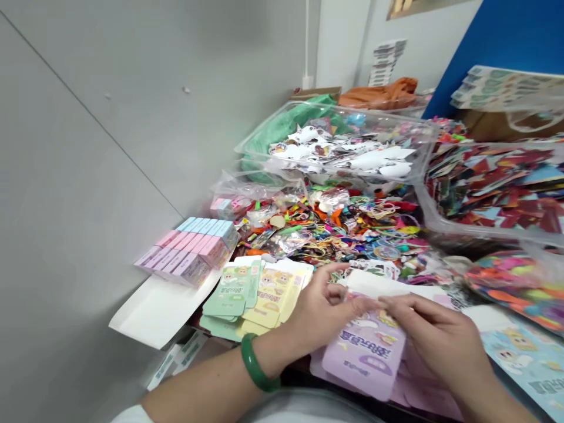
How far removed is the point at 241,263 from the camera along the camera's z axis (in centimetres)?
39.1

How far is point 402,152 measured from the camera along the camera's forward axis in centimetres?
52.2

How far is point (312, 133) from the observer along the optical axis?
621 mm

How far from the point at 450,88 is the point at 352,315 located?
1284 millimetres

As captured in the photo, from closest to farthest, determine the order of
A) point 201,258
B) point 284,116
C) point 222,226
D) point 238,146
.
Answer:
1. point 201,258
2. point 222,226
3. point 238,146
4. point 284,116

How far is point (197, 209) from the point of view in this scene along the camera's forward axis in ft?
1.741

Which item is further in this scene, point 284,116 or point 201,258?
point 284,116

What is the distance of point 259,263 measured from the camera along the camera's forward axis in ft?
1.257

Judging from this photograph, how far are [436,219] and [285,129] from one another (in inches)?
21.17

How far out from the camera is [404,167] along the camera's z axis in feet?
1.556

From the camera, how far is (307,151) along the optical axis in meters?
0.595

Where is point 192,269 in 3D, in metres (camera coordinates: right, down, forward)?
(-0.186, 0.160, 0.351)

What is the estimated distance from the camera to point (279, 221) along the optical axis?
1.510 feet

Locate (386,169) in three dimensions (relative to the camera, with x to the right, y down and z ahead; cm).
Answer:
(23.8, -13.0, 47.9)

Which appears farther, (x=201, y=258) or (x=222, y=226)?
(x=222, y=226)

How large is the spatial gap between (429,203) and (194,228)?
511 millimetres

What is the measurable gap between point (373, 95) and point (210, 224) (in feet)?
5.287

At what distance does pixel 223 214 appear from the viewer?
0.516 metres

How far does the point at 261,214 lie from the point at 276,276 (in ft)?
0.891

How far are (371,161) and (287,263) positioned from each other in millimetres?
393

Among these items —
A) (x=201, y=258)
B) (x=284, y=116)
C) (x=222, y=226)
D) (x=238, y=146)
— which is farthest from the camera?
(x=284, y=116)

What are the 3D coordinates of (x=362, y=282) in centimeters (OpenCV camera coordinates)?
(9.9, 12.1, 24.8)
